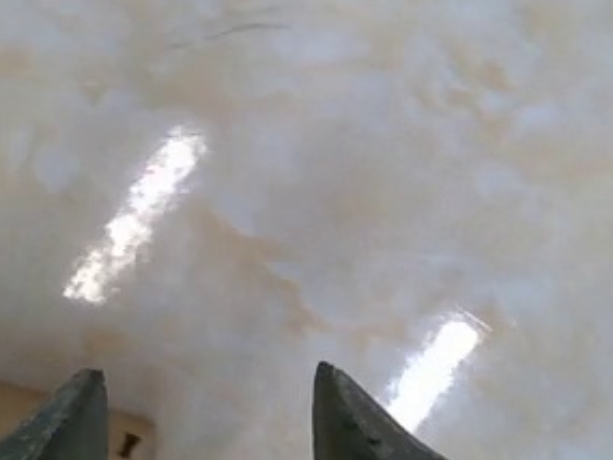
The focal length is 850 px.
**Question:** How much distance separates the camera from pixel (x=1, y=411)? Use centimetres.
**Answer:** 21 centimetres.

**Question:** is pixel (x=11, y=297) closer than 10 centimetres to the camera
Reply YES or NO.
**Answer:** NO.

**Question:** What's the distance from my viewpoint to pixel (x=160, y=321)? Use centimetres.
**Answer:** 25 centimetres.

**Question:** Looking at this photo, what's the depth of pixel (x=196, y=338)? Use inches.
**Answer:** 10 inches.

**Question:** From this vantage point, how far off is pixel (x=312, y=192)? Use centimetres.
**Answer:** 25 centimetres.

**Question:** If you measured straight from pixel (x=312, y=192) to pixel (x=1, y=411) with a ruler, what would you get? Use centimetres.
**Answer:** 11 centimetres.

